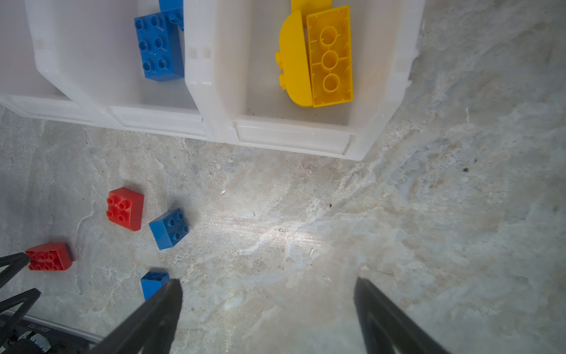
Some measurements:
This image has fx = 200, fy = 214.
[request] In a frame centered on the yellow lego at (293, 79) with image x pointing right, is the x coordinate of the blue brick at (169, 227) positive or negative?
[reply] Negative
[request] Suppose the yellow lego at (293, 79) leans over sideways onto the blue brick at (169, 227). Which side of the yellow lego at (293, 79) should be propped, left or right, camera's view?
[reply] Left
